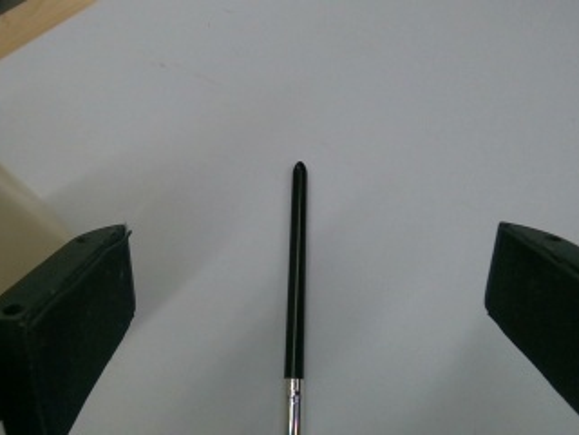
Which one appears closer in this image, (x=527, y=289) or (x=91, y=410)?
(x=527, y=289)

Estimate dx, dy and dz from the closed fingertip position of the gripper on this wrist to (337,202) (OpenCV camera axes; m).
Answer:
(0.019, -0.014, 0.078)

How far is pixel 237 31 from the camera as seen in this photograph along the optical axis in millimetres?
259

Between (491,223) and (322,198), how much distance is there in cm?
7.6

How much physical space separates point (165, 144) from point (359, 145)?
105mm

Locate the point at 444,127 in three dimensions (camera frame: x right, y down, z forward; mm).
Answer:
(81, -47, 210)

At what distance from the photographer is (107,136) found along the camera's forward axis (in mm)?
219

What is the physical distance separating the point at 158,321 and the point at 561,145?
210 millimetres

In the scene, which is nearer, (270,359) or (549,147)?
(270,359)

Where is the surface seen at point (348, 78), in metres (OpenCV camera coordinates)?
(0.034, -0.081, 0.231)

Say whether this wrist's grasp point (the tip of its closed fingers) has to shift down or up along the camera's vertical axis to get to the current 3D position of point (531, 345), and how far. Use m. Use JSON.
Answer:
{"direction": "down", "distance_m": 0.021}

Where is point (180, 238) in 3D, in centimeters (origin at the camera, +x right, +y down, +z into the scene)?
(-5.3, 1.0, 18.5)

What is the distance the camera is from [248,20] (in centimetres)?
26.4

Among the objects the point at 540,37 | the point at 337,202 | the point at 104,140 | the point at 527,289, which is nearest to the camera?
the point at 527,289

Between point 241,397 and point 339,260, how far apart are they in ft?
0.23

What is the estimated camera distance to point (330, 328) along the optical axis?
0.16 metres

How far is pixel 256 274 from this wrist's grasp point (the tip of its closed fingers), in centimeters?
6.7

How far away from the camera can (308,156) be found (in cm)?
20.5

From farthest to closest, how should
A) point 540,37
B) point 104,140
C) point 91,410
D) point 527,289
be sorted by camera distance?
point 540,37, point 104,140, point 91,410, point 527,289

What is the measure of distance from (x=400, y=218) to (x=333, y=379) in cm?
7.8

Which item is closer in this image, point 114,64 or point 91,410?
point 91,410

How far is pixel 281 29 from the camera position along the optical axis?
0.844ft

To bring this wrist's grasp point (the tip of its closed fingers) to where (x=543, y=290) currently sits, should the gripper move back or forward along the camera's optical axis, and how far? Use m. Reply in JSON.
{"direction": "back", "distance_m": 0.031}

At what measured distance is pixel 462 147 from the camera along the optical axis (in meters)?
0.20

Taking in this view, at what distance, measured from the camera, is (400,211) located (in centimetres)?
18.7

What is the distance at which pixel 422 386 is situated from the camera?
0.15m

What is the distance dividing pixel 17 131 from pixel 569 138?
0.30 metres
